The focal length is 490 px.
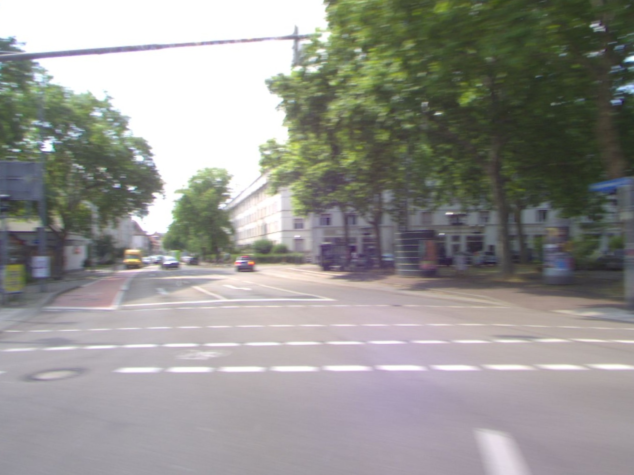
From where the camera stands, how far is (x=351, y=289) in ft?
76.8

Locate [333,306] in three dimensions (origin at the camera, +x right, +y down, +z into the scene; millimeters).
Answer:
(516, 1999, 14738)

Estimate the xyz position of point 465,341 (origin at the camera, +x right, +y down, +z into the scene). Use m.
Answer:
(2.62, 1.76, 8.52)

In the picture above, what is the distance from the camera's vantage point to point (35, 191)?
53.2 feet

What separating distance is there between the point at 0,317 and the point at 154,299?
229 inches

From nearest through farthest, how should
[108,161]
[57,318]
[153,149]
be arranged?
1. [57,318]
2. [108,161]
3. [153,149]

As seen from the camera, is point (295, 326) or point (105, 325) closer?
point (295, 326)

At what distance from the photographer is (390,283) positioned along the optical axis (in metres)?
27.7

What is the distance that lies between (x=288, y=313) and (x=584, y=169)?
18.6 metres

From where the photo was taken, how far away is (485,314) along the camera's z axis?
1261 cm

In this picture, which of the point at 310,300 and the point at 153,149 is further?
the point at 153,149

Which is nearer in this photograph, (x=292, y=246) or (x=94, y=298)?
(x=94, y=298)

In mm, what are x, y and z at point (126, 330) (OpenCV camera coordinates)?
(-4074, 1916, 10575)

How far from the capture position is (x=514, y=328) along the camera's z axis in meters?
9.80

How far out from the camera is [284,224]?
75.8 m

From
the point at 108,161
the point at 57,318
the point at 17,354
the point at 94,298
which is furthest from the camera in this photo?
the point at 108,161

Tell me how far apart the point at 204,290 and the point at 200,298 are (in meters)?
3.97

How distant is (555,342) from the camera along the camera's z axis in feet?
27.0

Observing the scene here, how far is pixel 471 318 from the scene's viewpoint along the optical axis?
11.6m

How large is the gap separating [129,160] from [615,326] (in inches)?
1703

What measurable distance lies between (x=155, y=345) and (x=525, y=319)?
8571 mm

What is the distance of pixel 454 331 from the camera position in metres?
9.46

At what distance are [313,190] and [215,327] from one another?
35.4 metres
